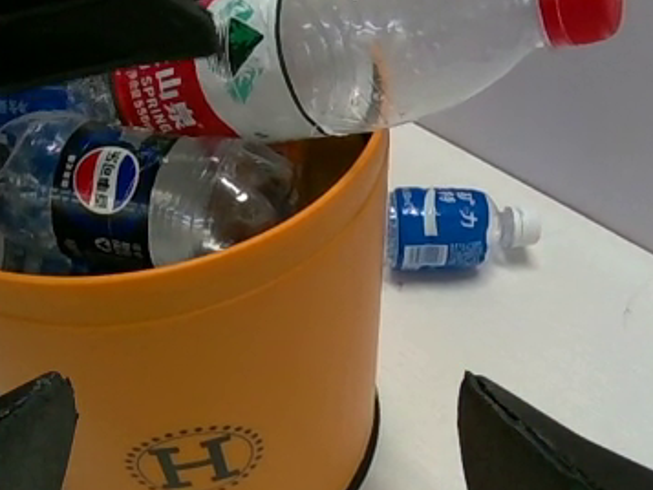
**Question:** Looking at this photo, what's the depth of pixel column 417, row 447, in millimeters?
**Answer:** 474 mm.

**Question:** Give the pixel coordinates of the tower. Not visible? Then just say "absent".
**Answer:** absent

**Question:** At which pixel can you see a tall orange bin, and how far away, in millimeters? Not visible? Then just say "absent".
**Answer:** column 222, row 357, 262 mm

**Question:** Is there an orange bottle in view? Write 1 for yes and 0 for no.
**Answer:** 0

